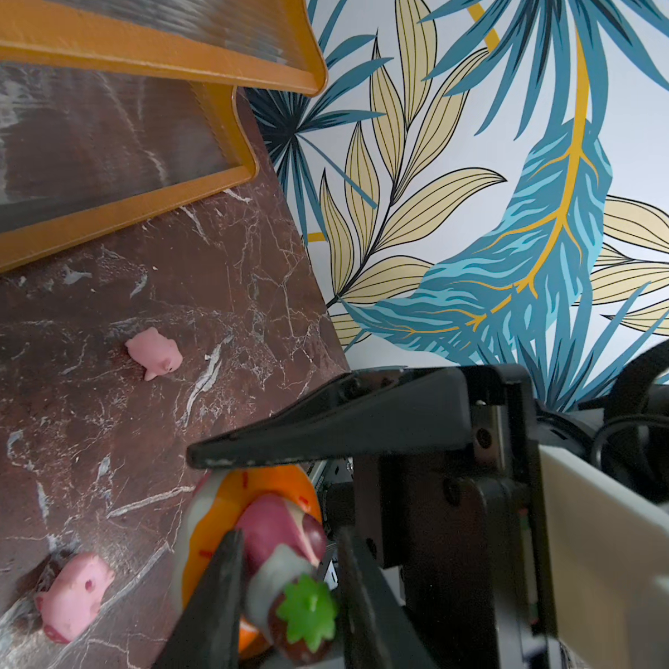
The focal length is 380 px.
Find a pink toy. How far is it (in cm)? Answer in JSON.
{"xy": [70, 605], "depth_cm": 21.7}
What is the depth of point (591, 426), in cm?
16.2
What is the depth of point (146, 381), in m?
0.333
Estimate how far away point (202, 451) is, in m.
0.101
